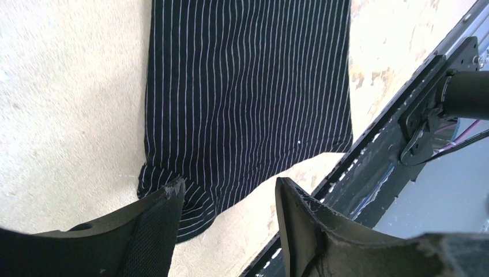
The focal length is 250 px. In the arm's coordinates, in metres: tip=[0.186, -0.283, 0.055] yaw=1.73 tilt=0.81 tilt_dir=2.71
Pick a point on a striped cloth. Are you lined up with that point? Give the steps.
Striped cloth: at (248, 89)
Going straight down, the gripper lands at: (205, 163)
Error right in the picture ≈ 0.036 m
Error up in the picture ≈ 0.055 m
Picture right, in the arm's axes = (cos(yaw), sin(yaw)) = (cos(1.73), sin(1.73)) = (-0.159, 0.987)
Picture up, in the arm's axes = (-sin(yaw), cos(yaw)) = (-0.987, -0.159)
Move = error right · picture right + error up · picture up = 0.036 · (-0.159, 0.987) + 0.055 · (-0.987, -0.159) = (-0.060, 0.027) m
New position = tip + move = (0.186, -0.283) + (-0.060, 0.027) = (0.126, -0.256) m
Distance to move = √((-0.060)² + 0.027²) = 0.066 m
Lined up (within 0.02 m)? 0.066 ≥ 0.02, so no
